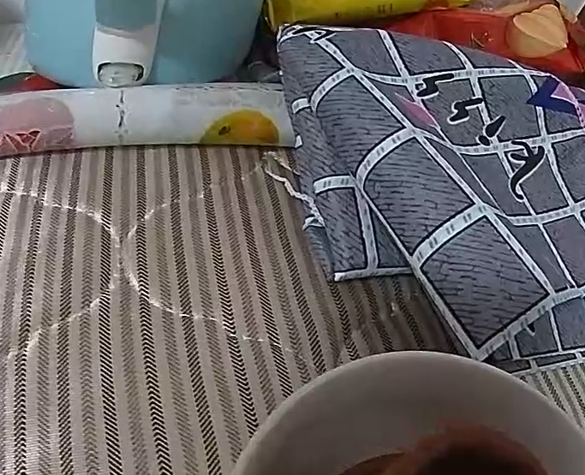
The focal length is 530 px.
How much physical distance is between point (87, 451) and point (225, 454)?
4.5 cm

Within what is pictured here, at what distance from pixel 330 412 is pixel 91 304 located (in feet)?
0.366

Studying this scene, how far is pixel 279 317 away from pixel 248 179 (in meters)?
0.084

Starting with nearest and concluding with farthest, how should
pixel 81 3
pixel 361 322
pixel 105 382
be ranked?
pixel 105 382, pixel 361 322, pixel 81 3

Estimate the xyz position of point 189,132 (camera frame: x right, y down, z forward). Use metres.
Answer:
(-0.050, -0.053, 0.253)

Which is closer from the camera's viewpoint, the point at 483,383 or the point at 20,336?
the point at 483,383

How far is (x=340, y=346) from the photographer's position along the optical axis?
0.203 metres

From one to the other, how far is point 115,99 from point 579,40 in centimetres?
29.3

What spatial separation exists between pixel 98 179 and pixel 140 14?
0.265 feet

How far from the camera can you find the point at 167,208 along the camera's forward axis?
233 millimetres

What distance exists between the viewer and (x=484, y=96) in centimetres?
25.9

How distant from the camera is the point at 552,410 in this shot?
5.16 inches

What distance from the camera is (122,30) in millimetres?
238

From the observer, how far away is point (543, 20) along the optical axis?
297mm

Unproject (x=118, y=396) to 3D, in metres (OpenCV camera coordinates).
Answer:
(-0.059, 0.051, 0.165)

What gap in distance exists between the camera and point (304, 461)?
115 millimetres

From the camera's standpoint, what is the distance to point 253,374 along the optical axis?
7.21 inches

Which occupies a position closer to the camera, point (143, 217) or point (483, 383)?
point (483, 383)

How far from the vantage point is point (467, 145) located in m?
0.247

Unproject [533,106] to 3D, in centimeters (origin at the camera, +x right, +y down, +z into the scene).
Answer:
(12.8, -8.0, 26.6)

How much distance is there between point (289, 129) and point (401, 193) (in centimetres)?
9.1

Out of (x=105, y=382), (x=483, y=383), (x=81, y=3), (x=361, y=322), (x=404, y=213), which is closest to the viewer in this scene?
(x=483, y=383)
